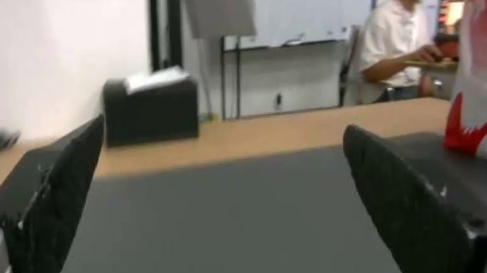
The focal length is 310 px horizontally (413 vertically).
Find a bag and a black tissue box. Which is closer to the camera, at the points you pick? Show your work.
Bag: pixel (475, 125), depth ≈ 51.1 cm
Black tissue box: pixel (159, 114), depth ≈ 64.0 cm
Comparison: 51.1 < 64.0
Closer: bag
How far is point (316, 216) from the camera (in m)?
0.391
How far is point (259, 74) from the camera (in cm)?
313.3
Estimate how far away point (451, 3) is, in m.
1.376
